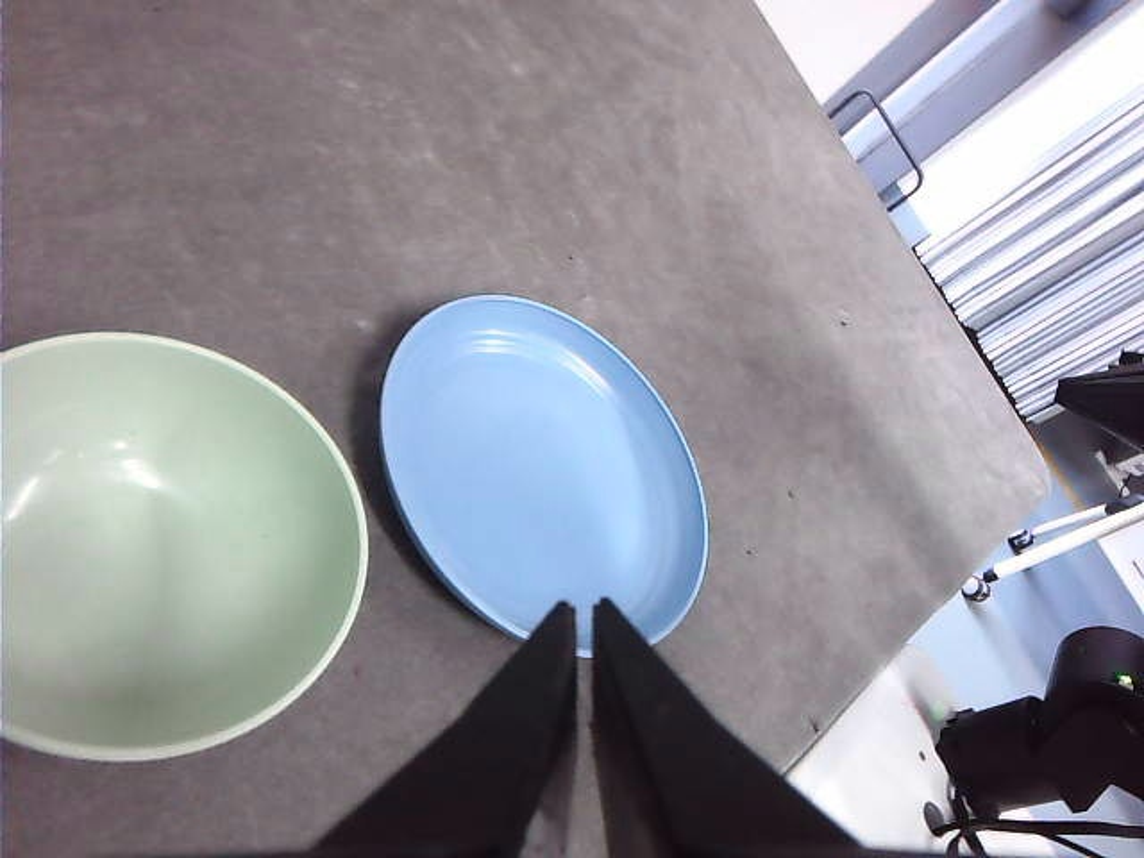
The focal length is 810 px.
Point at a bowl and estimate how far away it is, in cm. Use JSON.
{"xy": [152, 538], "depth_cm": 29.6}
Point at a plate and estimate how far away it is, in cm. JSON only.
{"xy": [538, 465], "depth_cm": 42.6}
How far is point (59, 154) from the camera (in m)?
0.347
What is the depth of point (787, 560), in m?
0.535
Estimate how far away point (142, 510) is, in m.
0.299
